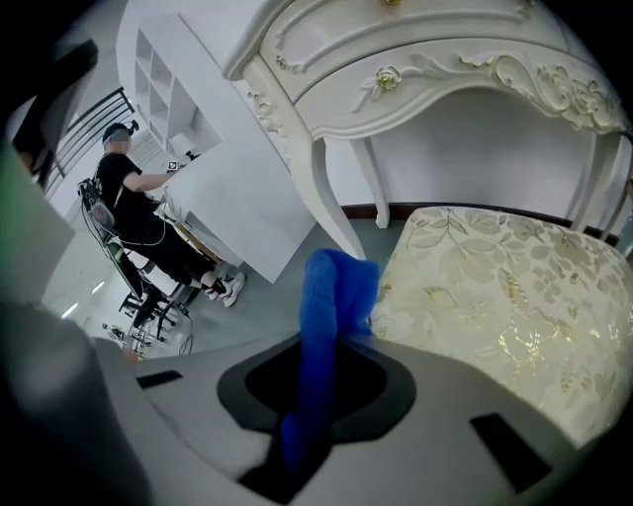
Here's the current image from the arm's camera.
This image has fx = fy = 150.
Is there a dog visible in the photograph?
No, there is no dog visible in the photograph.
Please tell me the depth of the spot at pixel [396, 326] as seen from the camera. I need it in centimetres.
Looks like 9.0 cm.
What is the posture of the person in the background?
Seated.
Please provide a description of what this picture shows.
A tilted wrist-level view shows a gripper with a blue cloth near an ornate white table and a floral-patterned seat, while a person in dark clothing sits at a white desk in the background.
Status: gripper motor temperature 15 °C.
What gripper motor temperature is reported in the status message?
The reported gripper motor temperature is 15 °C.
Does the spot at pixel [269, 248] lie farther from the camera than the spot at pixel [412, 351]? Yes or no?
Yes.
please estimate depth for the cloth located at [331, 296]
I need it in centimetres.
About 10.0 cm.
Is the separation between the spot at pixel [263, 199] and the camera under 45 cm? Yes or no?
No.
